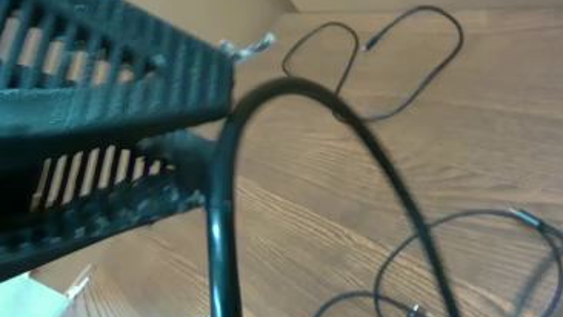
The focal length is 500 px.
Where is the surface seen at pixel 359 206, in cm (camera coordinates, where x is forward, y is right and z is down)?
(66.5, 10.0, 6.4)

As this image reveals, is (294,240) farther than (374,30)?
No

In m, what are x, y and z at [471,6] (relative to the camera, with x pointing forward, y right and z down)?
(0.758, 0.277, -0.222)

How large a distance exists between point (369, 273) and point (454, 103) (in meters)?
0.251

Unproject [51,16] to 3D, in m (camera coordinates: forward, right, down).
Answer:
(0.097, -0.046, -0.028)

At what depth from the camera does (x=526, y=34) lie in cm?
66.8

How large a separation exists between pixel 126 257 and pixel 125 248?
28mm

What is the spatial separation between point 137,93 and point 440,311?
0.499m

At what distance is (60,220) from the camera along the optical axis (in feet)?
0.415

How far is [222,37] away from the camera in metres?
1.035

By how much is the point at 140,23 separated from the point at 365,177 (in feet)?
1.985

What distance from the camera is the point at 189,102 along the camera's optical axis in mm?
95

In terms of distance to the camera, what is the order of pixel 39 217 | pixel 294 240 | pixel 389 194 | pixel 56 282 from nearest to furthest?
pixel 39 217 → pixel 389 194 → pixel 294 240 → pixel 56 282

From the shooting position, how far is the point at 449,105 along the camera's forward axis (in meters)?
0.675

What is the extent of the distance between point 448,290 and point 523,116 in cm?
22.6

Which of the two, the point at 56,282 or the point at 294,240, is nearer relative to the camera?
the point at 294,240

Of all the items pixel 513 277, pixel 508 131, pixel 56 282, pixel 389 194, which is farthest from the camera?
pixel 56 282

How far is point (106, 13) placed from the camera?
99 mm

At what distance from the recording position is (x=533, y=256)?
501 millimetres

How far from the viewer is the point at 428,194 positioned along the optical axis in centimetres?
61.4

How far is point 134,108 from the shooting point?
0.091 metres

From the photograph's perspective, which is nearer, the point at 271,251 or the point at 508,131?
the point at 508,131
